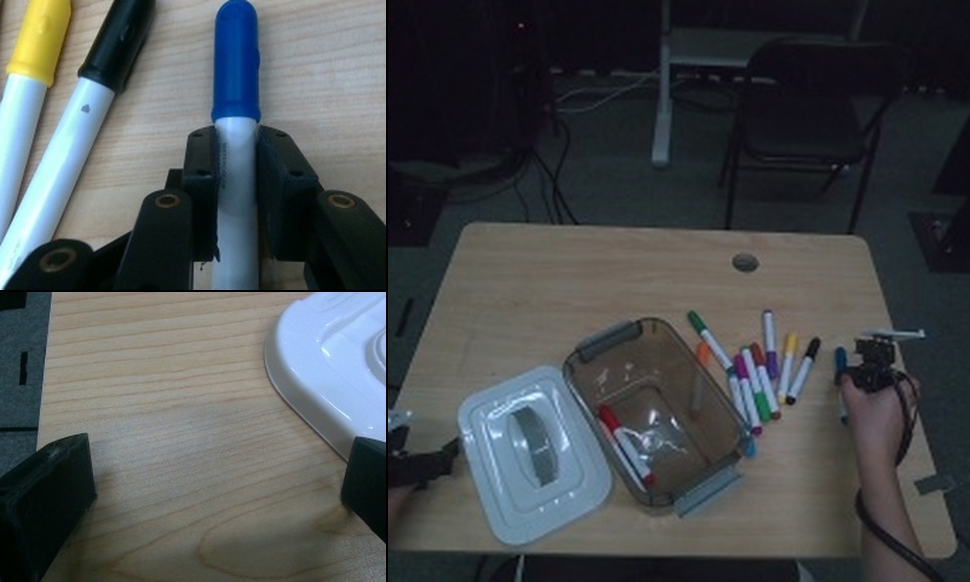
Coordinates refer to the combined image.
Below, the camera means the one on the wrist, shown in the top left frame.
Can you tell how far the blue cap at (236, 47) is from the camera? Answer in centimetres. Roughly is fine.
9
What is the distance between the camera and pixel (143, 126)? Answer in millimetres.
124
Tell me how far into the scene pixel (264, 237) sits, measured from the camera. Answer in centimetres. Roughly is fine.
9
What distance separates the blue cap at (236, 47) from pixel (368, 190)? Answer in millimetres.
65
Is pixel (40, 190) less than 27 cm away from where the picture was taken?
Yes.
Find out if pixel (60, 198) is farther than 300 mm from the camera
No.
